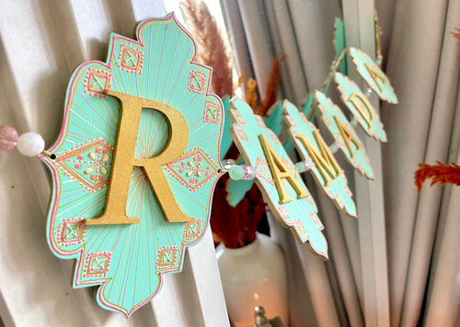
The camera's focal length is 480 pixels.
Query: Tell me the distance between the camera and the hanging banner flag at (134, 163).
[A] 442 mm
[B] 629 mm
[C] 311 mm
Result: C
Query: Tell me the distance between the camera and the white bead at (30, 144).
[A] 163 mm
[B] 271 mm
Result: B
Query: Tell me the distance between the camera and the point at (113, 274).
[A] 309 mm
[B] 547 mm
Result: A
